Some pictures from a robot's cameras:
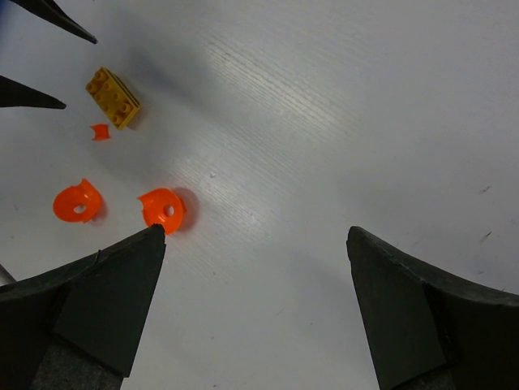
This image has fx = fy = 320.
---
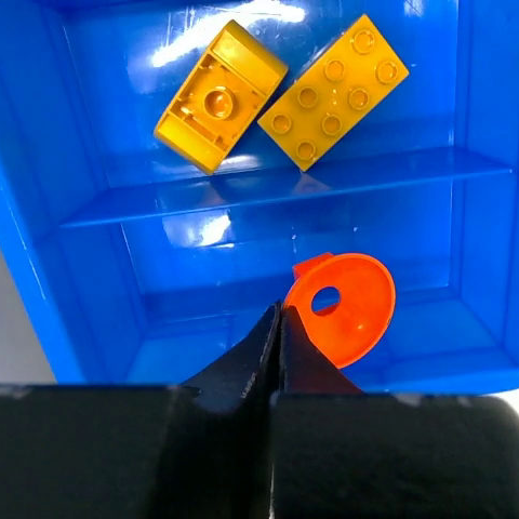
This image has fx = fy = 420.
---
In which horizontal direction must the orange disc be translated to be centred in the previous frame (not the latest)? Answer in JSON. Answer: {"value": "right"}
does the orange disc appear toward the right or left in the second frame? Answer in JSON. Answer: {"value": "right"}
